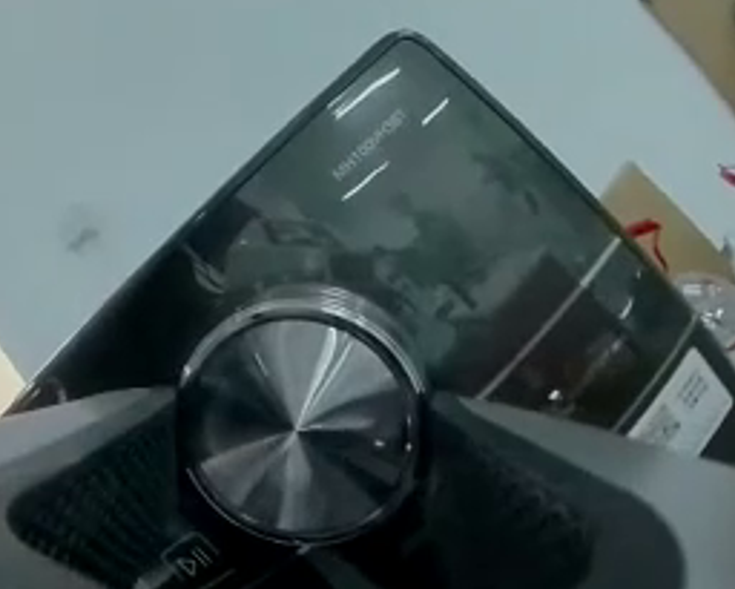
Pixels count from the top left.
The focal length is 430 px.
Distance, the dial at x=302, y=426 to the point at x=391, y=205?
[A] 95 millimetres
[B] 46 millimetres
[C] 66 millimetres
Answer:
C
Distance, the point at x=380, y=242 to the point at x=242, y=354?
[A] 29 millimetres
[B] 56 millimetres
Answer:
B
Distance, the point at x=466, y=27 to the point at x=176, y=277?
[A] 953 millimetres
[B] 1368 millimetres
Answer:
A
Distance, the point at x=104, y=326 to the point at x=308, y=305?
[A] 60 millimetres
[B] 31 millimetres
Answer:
A
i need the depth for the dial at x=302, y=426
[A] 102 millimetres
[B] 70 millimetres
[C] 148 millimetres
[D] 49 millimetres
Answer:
A
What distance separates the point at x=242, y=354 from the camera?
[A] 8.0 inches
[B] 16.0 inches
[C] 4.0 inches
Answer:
C
